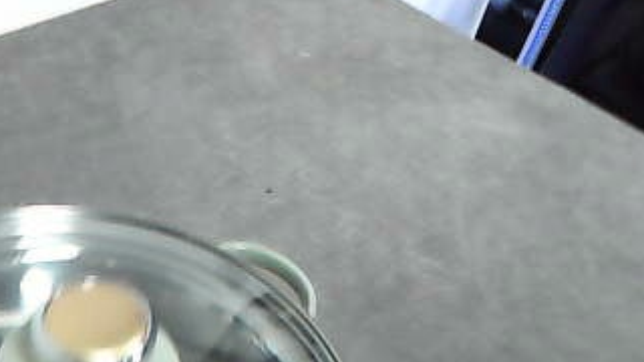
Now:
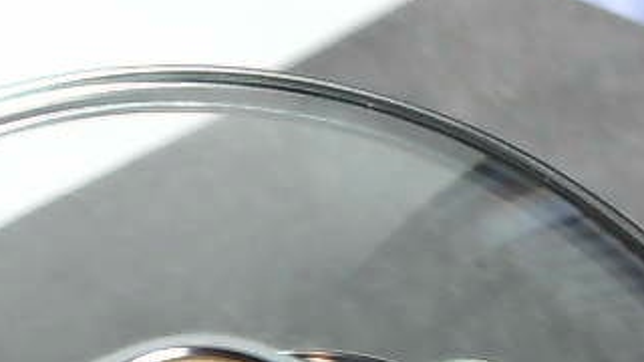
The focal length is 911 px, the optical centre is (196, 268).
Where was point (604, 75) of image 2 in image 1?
[390, 51]
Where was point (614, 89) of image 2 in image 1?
[397, 64]
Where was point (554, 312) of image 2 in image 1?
[326, 241]
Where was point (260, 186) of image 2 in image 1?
[68, 105]
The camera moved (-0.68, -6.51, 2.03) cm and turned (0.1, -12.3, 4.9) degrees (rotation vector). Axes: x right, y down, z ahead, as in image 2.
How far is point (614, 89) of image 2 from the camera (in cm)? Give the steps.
Same point in image 1: (397, 64)
Lens distortion: small
Without the rotation = (397, 64) rotated by (-0.1, 12.3, -4.9) degrees = (595, 24)
Disparity in y = 24 - 89 = -65 px
Pixels from centre = 24 - 268 = -244 px
Depth = (focal length * move down - pixels from centre * move ahead) / disparity = (911 * (-6.51) - (-244) * 2.03) / (-65) = (-5930.61 - (-495.32)) / (-65) = -5435.29 / (-65) = 83.6 cm
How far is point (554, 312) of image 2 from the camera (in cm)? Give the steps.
Same point in image 1: (326, 241)
Lens distortion: small
Without the rotation = (326, 241) rotated by (-0.1, 12.3, -4.9) degrees = (532, 221)
Disparity in y = 221 - 312 = -91 px
Pixels from centre = 221 - 268 = -47 px
Depth = (focal length * move down - pixels from centre * move ahead) / disparity = (911 * (-6.51) - (-47) * 2.03) / (-91) = (-5930.61 - (-95.41)) / (-91) = -5835.2 / (-91) = 64.1 cm
